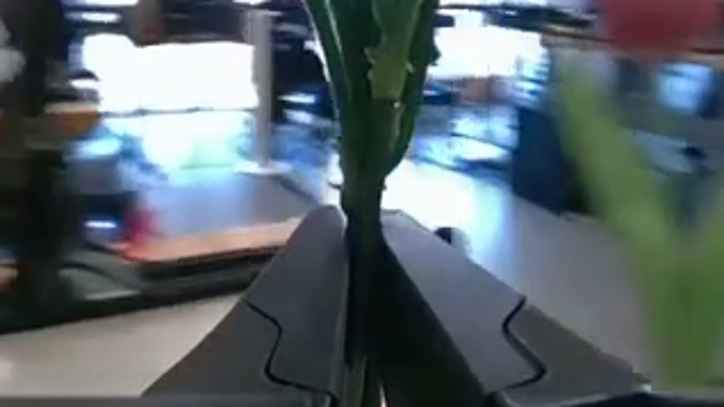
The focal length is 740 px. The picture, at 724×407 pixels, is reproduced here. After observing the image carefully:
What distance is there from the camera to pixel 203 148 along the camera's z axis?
416.5 centimetres

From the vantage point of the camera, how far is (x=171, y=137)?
4095 mm

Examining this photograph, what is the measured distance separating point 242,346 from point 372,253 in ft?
0.104

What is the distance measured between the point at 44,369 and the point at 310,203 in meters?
2.962

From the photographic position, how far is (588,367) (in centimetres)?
6.6

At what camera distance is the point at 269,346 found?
6.7 cm

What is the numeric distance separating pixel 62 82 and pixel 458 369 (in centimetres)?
59.2

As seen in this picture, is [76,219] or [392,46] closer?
[392,46]

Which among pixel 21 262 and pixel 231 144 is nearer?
pixel 21 262

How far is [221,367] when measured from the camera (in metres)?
0.063

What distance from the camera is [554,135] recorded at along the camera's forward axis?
351.2 cm

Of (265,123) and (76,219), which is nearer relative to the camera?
(76,219)

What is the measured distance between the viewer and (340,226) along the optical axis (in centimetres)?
9.9

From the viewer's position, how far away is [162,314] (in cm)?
65.7

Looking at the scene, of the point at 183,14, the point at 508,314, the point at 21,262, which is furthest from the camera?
the point at 183,14

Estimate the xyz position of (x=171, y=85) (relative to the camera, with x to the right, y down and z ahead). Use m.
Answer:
(-1.071, -0.665, 4.035)

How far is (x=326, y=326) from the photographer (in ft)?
0.234

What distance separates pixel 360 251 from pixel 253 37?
4137 mm

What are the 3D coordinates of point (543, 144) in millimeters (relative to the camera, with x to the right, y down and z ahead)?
(852, -290, 3576)

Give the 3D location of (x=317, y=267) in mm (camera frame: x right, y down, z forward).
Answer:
(-5, 7, 85)

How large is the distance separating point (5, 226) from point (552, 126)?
3171 mm

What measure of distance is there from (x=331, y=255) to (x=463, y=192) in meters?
3.759

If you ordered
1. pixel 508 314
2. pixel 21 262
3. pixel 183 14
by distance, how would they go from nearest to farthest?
pixel 508 314
pixel 21 262
pixel 183 14
